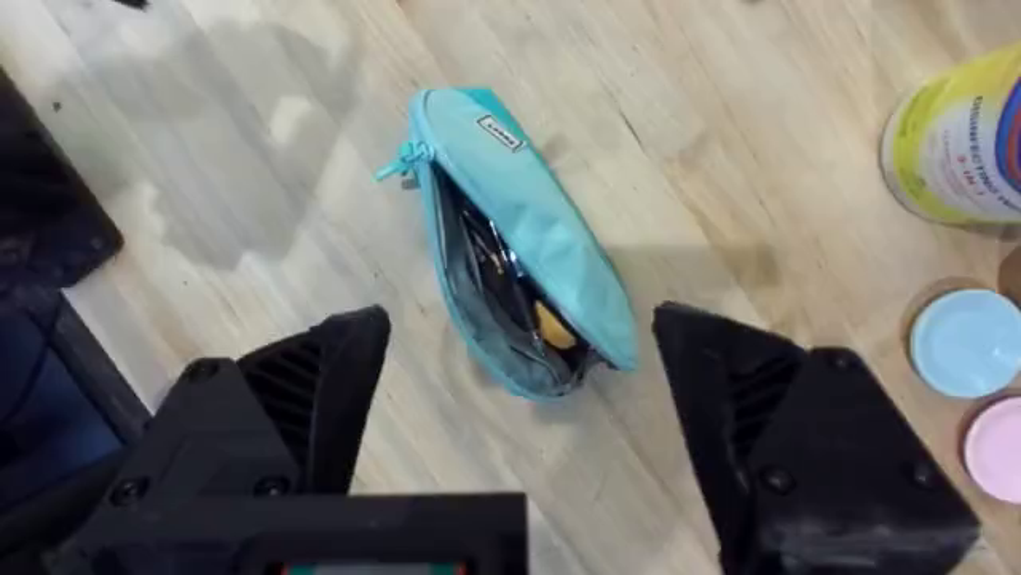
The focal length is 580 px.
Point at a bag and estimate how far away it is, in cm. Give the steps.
Position in the image: (549, 262)
Edges: (422, 90), (581, 384)
Apparent size = sqrt((581 - 422)^2 + (384 - 90)^2) = 334 px
Real size ≈ 23.0 cm
Depth = focal length * real size / apparent size = 580 * 23.0 / 334 = 39.9 cm
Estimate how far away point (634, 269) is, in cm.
44.5
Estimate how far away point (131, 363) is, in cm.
47.9
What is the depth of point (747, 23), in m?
0.424
